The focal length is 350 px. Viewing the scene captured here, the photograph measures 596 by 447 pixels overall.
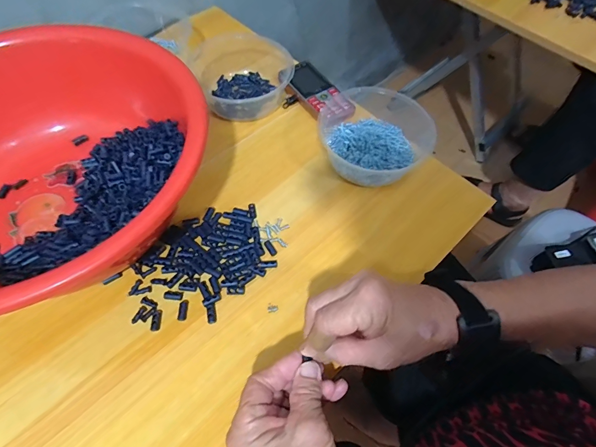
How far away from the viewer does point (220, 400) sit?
33.6 cm

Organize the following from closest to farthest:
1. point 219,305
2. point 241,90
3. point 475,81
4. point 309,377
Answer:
point 309,377 → point 219,305 → point 241,90 → point 475,81

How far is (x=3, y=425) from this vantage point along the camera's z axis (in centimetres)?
32.2

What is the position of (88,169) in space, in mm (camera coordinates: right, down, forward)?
(-264, -68, 460)

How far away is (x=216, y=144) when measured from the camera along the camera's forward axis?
1.617ft

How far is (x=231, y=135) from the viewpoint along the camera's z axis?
0.503m

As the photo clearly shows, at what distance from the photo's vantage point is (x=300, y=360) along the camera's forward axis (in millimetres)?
304

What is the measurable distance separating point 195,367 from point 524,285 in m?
0.313

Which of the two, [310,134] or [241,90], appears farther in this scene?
[241,90]

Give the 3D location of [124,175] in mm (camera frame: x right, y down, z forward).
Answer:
(-205, -57, 430)

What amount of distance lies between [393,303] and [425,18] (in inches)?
54.70

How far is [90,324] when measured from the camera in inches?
14.51

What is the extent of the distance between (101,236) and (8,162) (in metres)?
0.179

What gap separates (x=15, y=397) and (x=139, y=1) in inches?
21.75

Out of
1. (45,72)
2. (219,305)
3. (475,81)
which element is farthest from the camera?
(475,81)

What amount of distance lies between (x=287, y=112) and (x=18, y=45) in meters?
0.317

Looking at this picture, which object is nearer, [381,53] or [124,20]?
[124,20]

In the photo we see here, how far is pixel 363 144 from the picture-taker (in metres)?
0.473

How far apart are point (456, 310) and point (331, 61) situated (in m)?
0.905

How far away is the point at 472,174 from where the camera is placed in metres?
1.204

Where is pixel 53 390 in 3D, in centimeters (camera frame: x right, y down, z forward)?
(-22.8, 15.6, 34.1)

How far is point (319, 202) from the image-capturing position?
0.439 meters
